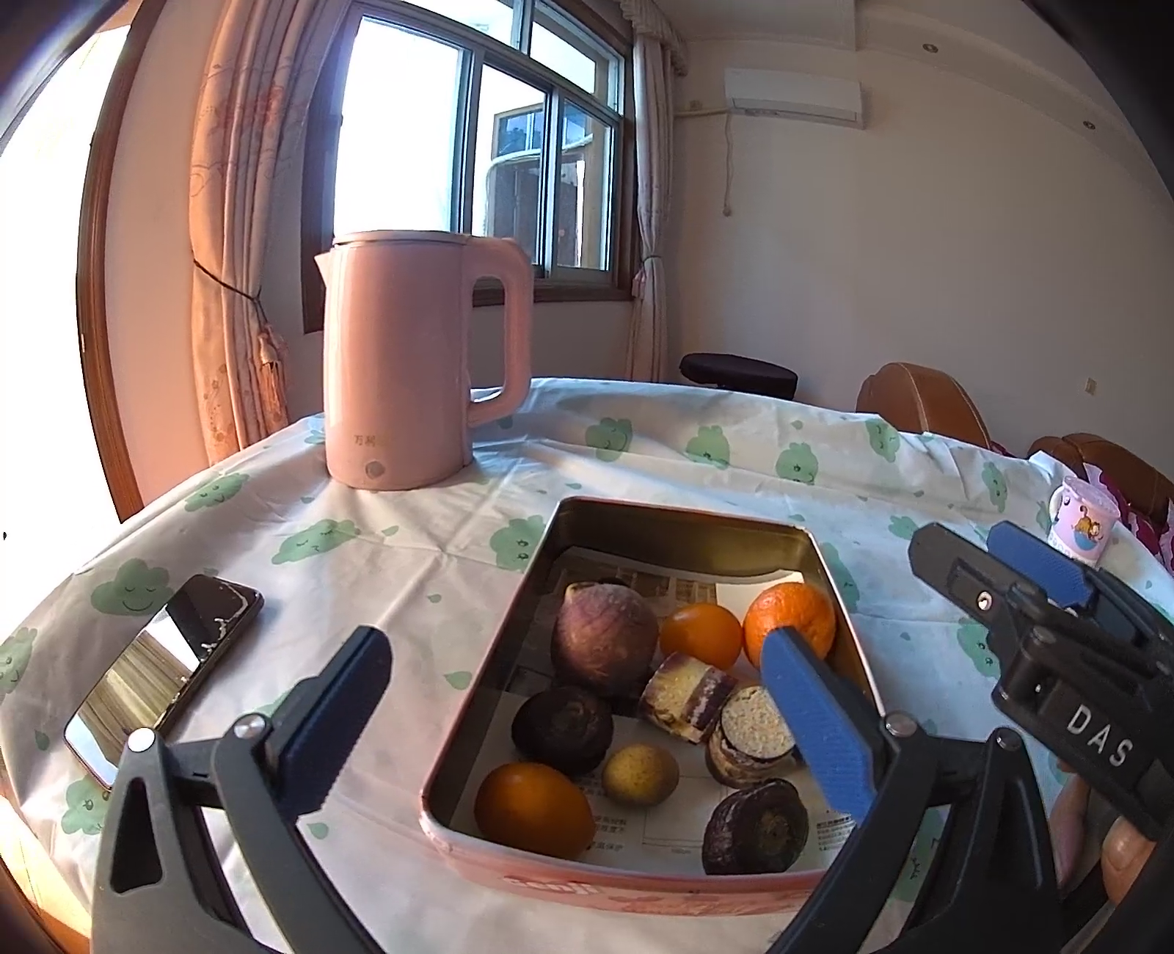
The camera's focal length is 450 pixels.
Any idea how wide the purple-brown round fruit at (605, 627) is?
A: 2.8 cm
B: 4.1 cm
B
